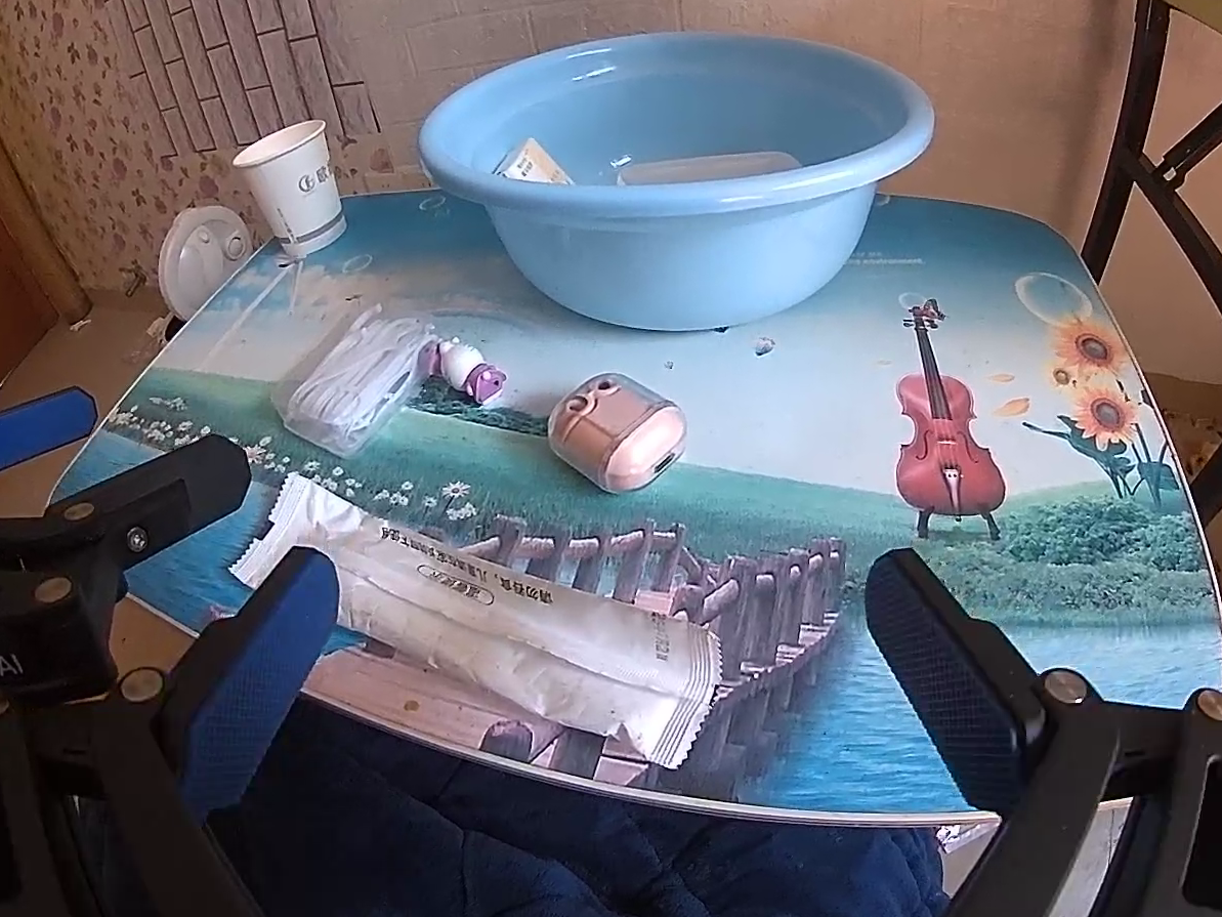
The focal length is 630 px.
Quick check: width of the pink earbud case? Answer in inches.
1.9
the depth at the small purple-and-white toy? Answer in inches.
10.8
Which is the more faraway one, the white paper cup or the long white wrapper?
white paper cup
